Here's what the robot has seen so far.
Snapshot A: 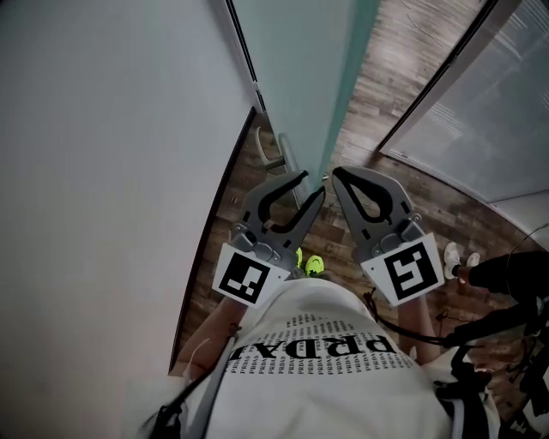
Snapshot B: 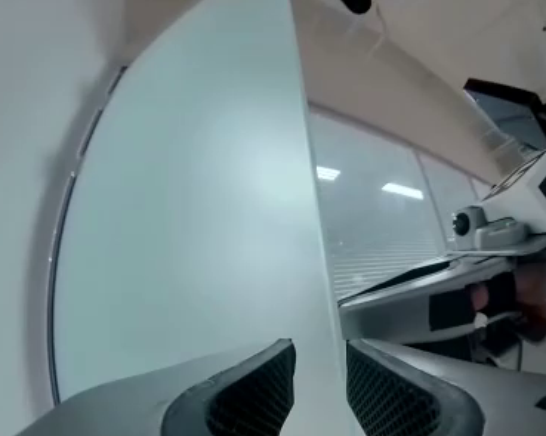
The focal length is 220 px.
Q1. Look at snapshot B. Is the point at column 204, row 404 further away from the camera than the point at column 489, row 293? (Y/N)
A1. N

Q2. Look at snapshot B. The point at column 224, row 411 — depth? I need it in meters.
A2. 0.056 meters

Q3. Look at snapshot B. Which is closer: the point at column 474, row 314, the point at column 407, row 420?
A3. the point at column 407, row 420

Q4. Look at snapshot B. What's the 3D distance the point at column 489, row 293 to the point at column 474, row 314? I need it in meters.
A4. 0.014 meters

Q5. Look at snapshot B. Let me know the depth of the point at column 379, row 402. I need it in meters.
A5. 0.070 meters

